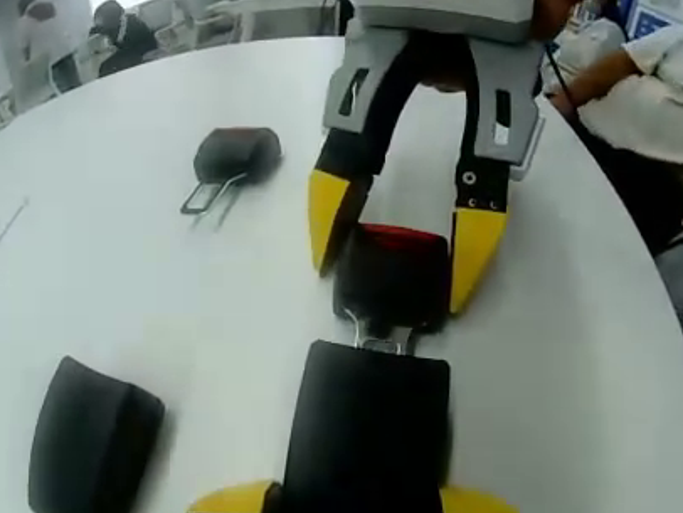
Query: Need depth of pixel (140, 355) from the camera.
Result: 0.151 m
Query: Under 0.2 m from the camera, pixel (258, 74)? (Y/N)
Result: N
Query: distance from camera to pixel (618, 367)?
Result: 0.140 m
